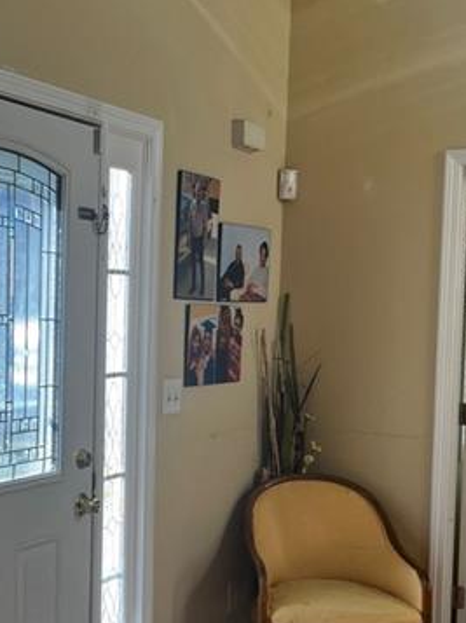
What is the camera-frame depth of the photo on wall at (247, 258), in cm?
392.8
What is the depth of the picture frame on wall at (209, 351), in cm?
373.2
